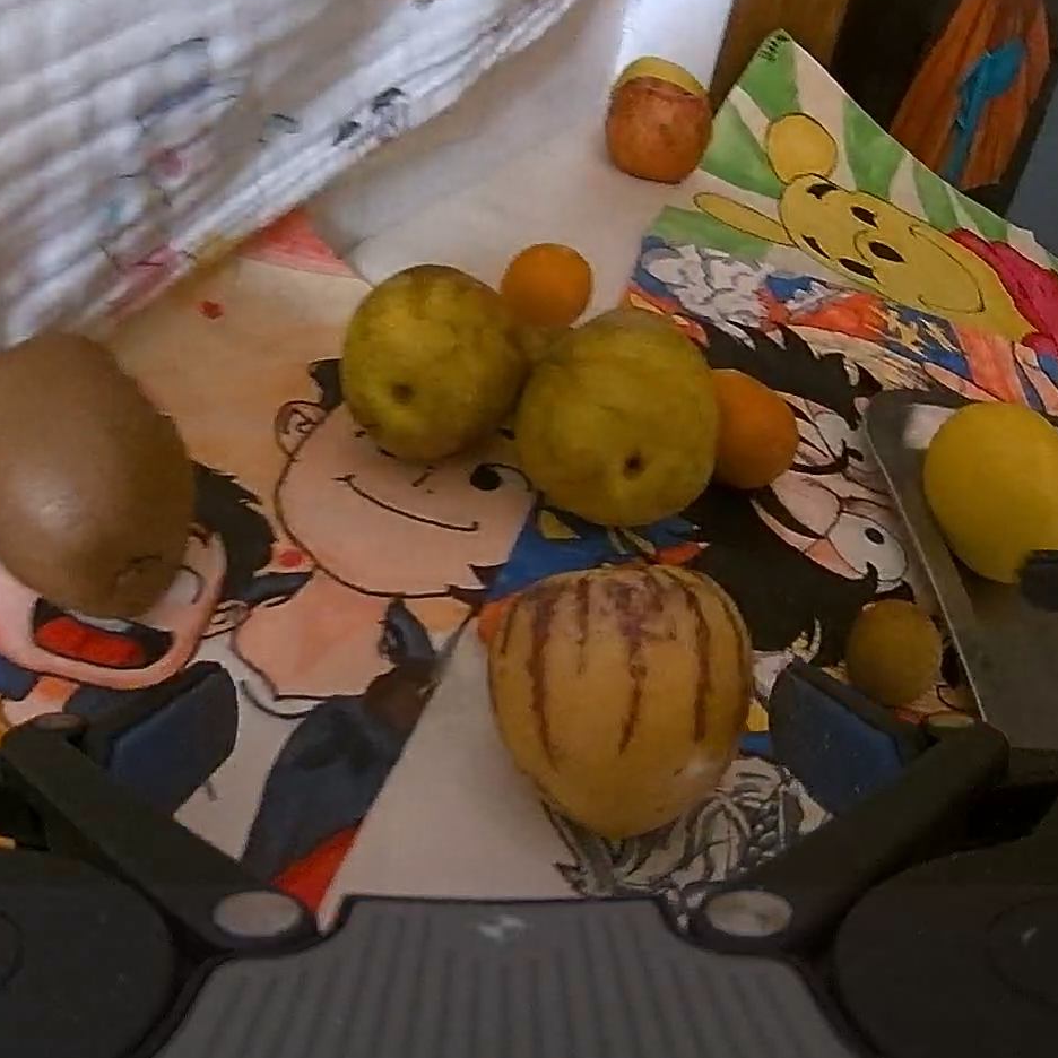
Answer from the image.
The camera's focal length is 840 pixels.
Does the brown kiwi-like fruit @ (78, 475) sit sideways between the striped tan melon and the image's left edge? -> Yes.
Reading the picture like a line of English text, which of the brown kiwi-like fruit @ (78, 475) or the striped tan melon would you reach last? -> The striped tan melon.
